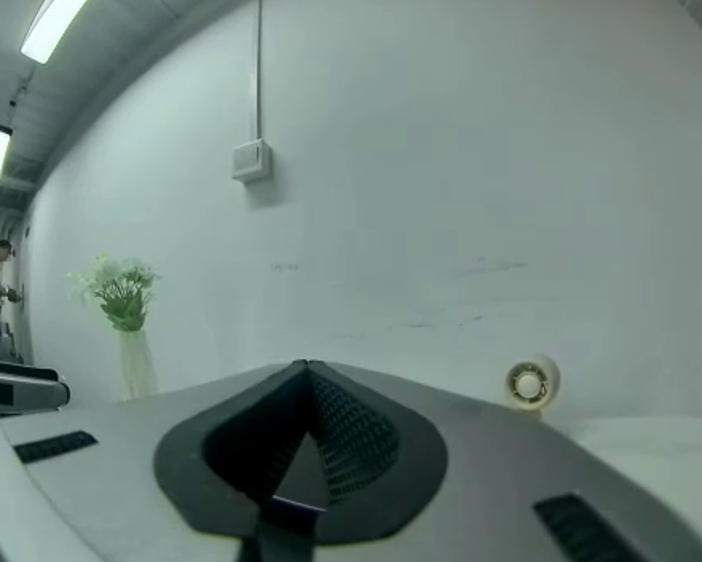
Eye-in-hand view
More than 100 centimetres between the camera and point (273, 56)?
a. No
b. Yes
a
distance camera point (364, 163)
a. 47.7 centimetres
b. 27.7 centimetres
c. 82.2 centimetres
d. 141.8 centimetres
a
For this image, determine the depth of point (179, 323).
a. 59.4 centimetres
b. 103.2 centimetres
a
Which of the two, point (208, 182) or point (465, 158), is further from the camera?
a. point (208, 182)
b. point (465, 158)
a
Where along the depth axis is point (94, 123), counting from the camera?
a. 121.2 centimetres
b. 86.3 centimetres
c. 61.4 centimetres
b
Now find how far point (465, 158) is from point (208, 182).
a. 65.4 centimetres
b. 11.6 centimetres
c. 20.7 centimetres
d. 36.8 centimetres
a
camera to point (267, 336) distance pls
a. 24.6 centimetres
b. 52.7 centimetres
b
